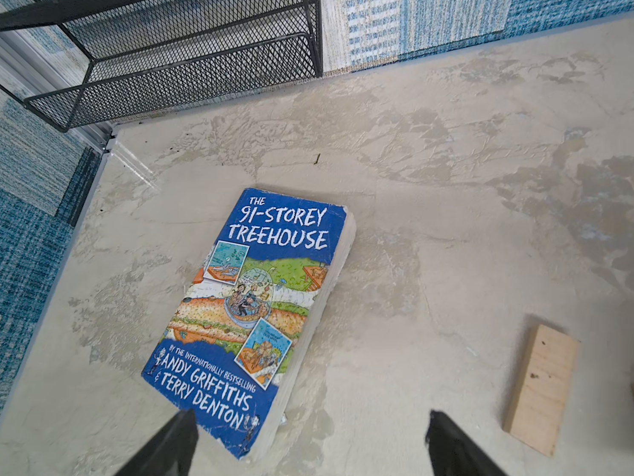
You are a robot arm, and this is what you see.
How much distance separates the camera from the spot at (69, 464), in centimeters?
25.7 cm.
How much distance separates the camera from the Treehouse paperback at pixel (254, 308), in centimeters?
24.8 cm.
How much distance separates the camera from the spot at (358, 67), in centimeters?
40.2 cm.
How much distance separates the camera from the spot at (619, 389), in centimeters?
20.1 cm.
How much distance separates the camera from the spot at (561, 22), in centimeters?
37.0 cm.
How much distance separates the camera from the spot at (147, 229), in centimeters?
35.6 cm.
